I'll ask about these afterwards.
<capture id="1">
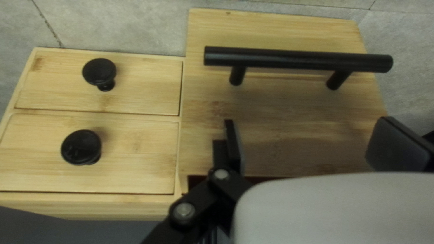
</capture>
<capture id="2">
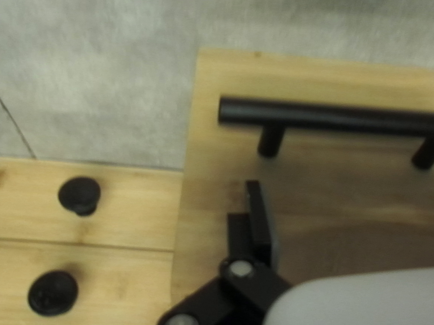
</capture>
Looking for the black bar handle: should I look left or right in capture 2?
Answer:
Right
